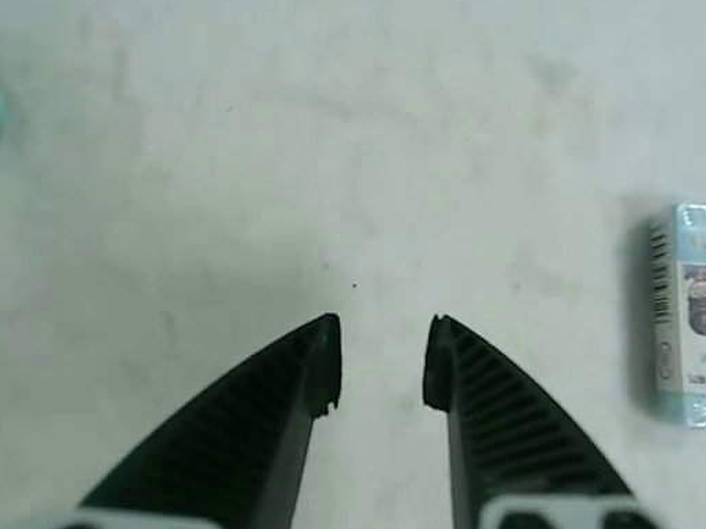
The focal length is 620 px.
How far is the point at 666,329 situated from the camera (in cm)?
16.6

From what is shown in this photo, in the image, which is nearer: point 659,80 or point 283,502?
point 283,502

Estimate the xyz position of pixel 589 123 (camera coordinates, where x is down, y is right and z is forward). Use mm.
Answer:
(-43, 72, 184)

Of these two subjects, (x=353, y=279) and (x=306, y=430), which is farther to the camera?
(x=353, y=279)

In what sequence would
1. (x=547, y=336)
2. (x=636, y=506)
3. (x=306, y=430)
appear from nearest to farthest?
(x=636, y=506) < (x=306, y=430) < (x=547, y=336)

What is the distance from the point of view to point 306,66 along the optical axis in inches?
7.57

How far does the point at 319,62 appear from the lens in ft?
0.630

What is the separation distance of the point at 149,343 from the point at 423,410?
7.9 cm

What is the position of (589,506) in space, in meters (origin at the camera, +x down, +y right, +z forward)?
(0.032, 0.031, 0.081)

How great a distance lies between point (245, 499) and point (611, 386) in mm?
124

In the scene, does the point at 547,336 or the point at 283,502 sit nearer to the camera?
the point at 283,502

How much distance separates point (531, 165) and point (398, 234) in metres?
0.045

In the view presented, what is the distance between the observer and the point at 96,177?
0.623 feet

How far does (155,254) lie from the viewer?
185 mm

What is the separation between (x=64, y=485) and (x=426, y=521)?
0.098 metres

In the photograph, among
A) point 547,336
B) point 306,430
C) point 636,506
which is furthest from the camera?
point 547,336

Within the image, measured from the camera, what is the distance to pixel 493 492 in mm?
85

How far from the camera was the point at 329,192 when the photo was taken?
0.185 meters

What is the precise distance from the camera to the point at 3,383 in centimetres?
18.1

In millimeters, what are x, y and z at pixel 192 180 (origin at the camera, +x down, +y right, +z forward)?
(-25, -47, 188)

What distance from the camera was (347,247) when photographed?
0.183 m

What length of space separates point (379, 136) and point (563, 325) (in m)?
0.078

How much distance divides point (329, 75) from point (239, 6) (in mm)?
37
